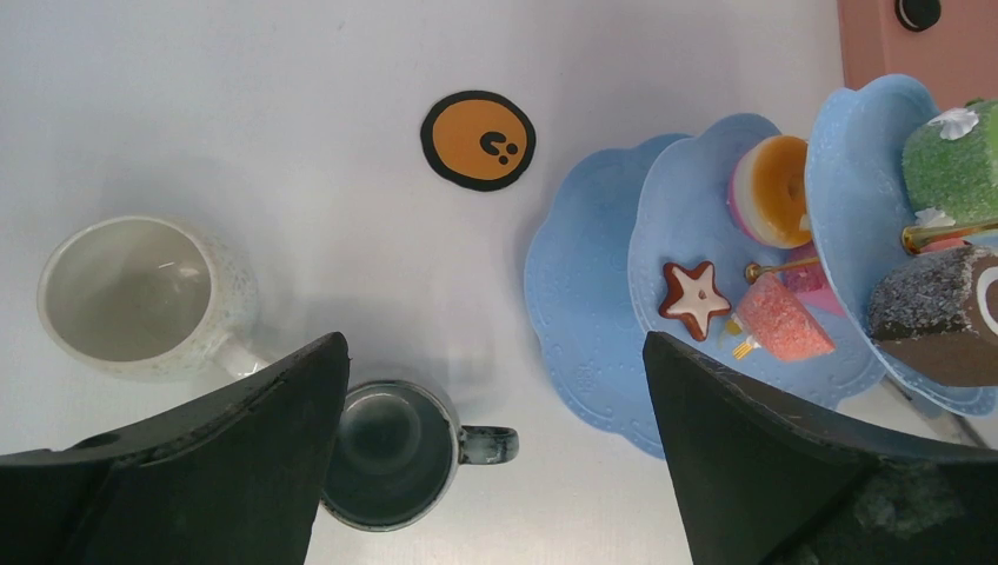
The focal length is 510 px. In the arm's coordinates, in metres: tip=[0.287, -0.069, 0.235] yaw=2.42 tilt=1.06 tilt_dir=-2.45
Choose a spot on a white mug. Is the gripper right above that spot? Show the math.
White mug: pixel (147, 287)
Going straight down, the gripper lands at: (417, 355)
Gap right in the picture: about -0.170 m
Gap up in the picture: about 0.042 m
Picture right, in the arm's axes = (cos(yaw), sin(yaw)) = (cos(2.42), sin(2.42)) = (-0.751, 0.661)
Picture up, in the arm's axes = (-sin(yaw), cos(yaw)) = (-0.661, -0.751)
Move = gap right * picture right + gap up * picture up = -0.170 * (-0.751, 0.661) + 0.042 * (-0.661, -0.751) = (0.100, -0.144) m
New position = tip + move = (0.287, -0.069) + (0.100, -0.144) = (0.387, -0.213) m
Distance to move = sqrt(0.100^2 + (-0.144)^2) = 0.175 m
Lined up (within 0.02 m)? 0.175 >= 0.02, so no
